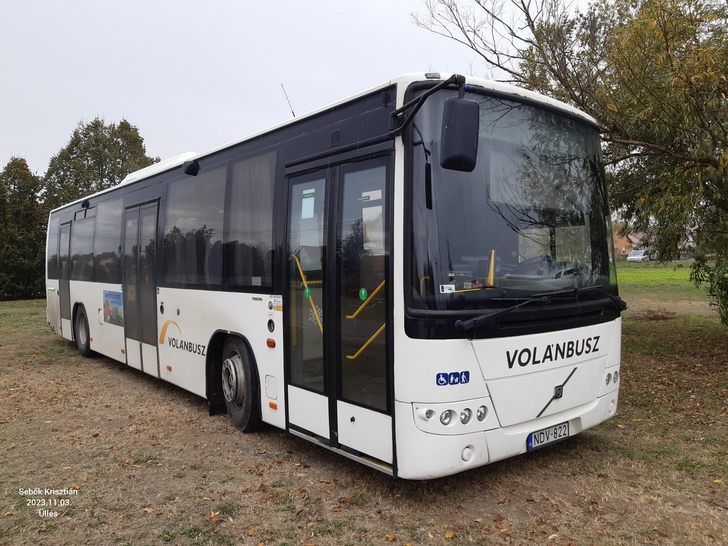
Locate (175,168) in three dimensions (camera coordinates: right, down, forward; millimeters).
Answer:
(-2627, -1455, 7922)

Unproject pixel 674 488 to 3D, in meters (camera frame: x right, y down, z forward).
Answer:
(2.52, 1.75, 4.61)

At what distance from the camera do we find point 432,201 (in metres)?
4.08

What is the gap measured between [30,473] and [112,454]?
74cm

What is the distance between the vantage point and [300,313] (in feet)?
17.2

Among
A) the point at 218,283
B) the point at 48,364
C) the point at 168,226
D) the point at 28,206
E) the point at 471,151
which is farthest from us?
the point at 28,206

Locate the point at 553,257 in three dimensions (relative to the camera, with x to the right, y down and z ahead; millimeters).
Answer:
(1537, -127, 4613)

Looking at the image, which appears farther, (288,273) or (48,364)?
(48,364)

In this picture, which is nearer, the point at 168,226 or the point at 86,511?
the point at 86,511

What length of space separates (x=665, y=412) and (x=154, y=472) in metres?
5.76

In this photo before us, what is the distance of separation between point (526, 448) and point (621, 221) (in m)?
8.30

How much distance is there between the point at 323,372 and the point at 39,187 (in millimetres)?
33522

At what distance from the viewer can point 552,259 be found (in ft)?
15.1

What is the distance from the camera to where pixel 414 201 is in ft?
13.4

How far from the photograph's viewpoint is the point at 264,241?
19.2 feet

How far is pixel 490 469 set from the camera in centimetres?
514

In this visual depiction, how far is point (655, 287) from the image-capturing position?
31.0 m

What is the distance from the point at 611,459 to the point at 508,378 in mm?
1843

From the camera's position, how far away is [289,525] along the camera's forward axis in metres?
4.16

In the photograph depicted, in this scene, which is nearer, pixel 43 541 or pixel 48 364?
pixel 43 541

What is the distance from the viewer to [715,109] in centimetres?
755

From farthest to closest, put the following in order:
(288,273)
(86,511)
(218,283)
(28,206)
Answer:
(28,206), (218,283), (288,273), (86,511)

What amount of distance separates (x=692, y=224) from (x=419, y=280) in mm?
7461
